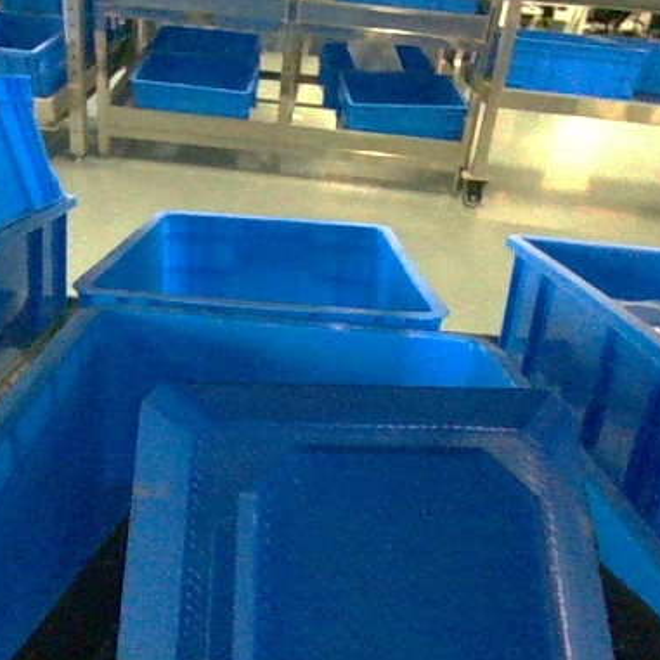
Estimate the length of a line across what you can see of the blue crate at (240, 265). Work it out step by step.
Physical size ≈ 31.8 cm
Opposite edges: (106, 257), (422, 278)
Apparent size = √((422 - 106)² + (278 - 257)²) = 317 px
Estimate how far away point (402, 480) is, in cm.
6.7
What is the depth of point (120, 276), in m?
0.717
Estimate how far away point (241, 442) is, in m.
0.066
